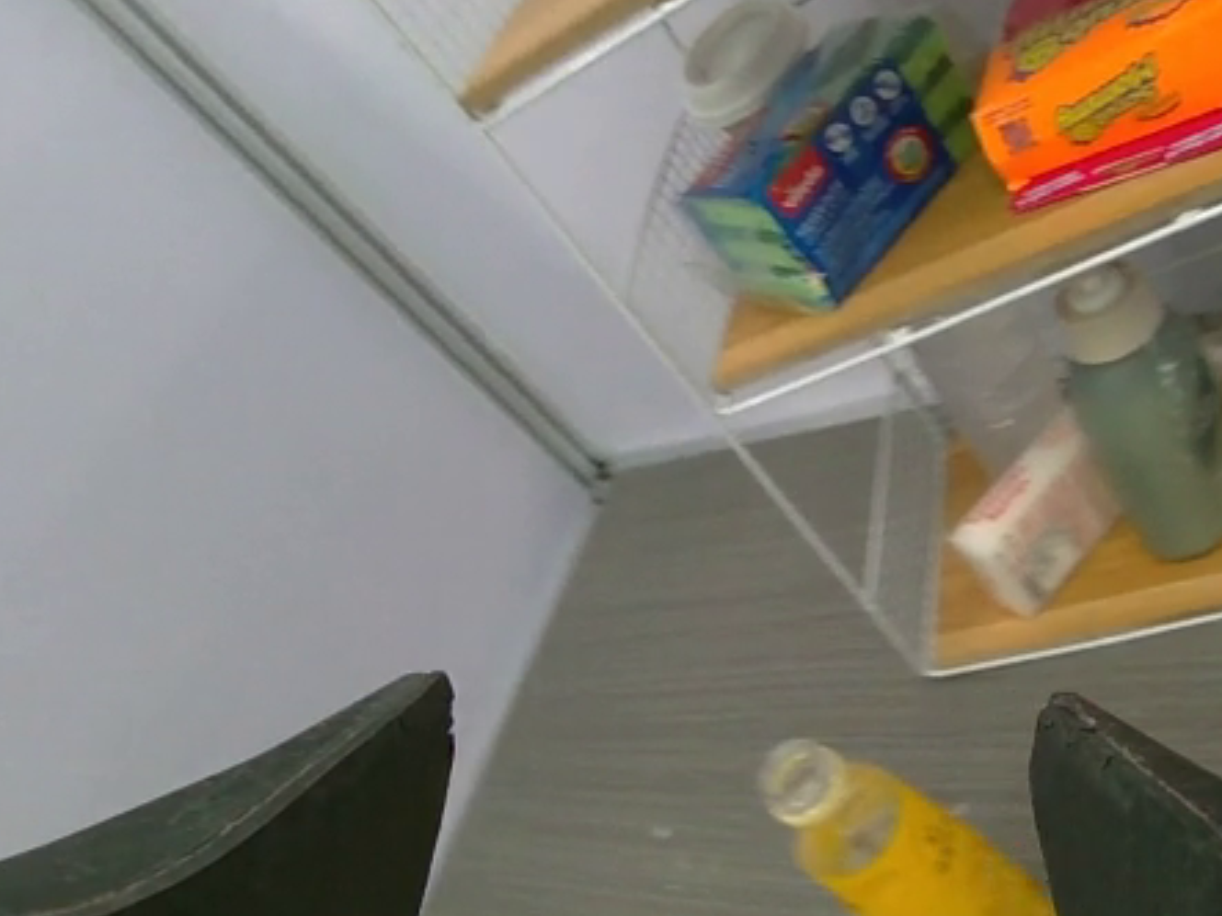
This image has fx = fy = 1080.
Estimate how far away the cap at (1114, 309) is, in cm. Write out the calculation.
True size ≈ 4.2 cm
Edges: (1068, 333), (1152, 291)
Apparent size = √((1152 - 1068)² + (333 - 291)²) = 94 px
Distance from the camera = focal length · true size / apparent size = 1080 · 4.2 / 94 = 48.3 cm
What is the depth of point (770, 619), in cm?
77.3
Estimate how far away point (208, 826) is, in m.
0.09
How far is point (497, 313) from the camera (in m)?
0.93
